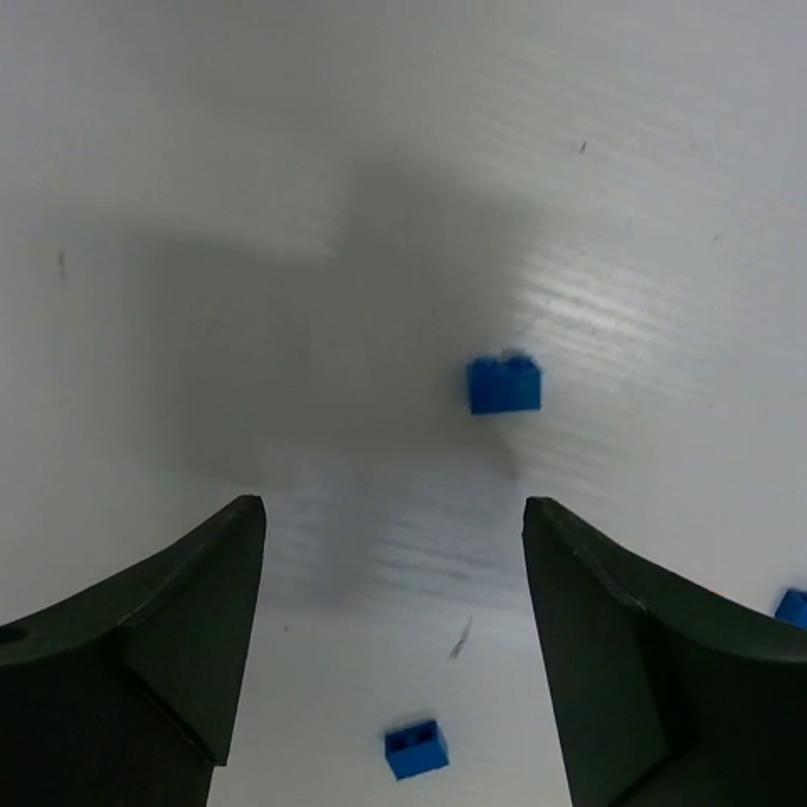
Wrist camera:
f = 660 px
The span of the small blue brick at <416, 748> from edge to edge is 17 millimetres.
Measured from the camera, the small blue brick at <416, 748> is 181 millimetres away.
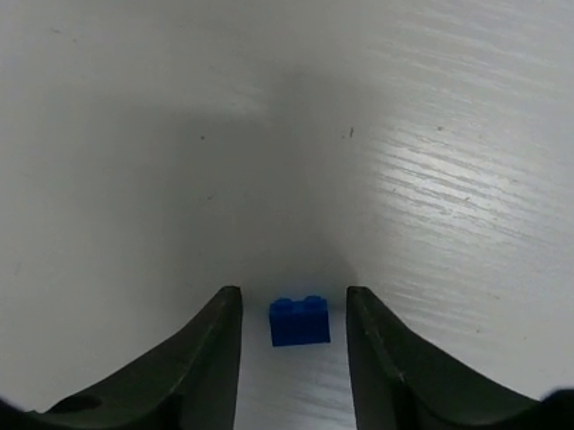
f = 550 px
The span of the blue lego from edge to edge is 16 millimetres.
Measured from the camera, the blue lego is 147 millimetres away.
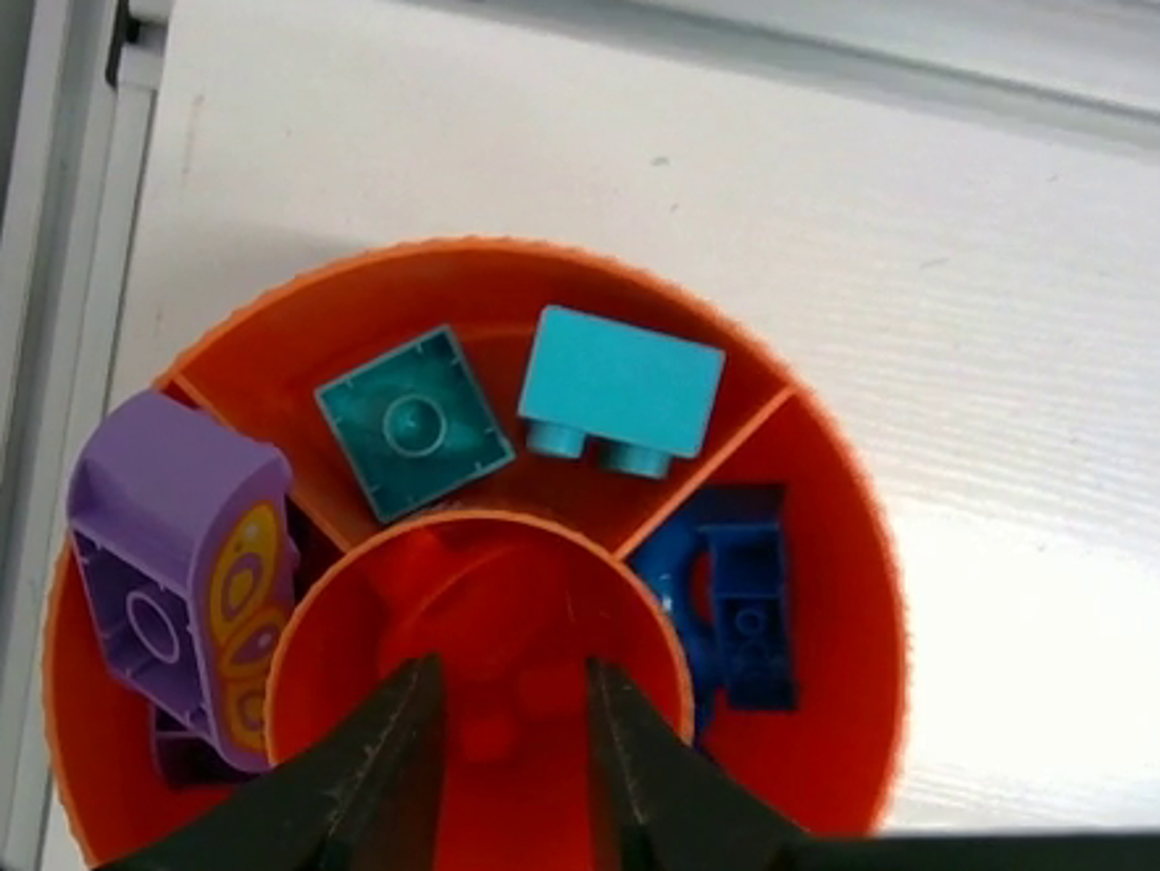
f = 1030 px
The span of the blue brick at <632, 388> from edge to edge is 19 millimetres.
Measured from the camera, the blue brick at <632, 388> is 174 millimetres away.
